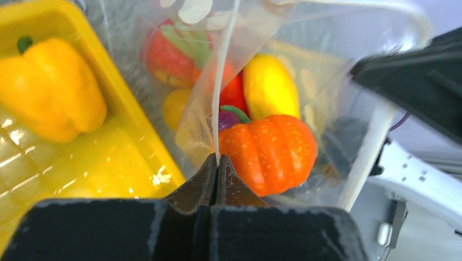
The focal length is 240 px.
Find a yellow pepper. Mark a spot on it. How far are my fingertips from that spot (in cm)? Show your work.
Where the fingertips would meet: at (220, 159), depth: about 14.9 cm
Yellow pepper: at (52, 89), depth: about 18.3 cm
Forward = object depth - fingertip depth = 18.3 - 14.9 = 3.4 cm
Right of the fingertips: about -13.4 cm
Down from the fingertips: about -5.1 cm
Total distance = sqrt(forward^2 + right^2 + down^2) = sqrt(3.4^2 + (-13.4)^2 + (-5.1)^2) = 14.7 cm
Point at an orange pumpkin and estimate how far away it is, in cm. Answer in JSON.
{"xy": [269, 152], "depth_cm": 14.9}
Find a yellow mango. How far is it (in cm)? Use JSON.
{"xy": [269, 87], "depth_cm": 22.5}
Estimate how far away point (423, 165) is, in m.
0.326
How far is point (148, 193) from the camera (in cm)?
29.3
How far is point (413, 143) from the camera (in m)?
0.589
